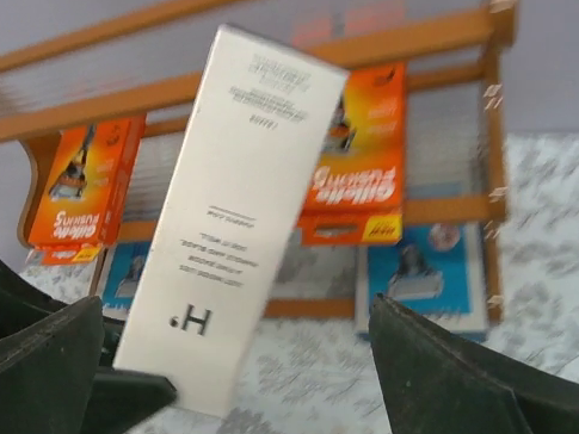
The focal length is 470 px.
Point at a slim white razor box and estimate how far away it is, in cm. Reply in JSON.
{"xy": [268, 98], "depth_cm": 18.2}
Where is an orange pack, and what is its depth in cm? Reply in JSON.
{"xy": [79, 212], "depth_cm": 48.6}
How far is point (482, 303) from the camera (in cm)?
40.3
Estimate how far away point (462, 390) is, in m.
0.087
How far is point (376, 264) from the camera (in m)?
0.459
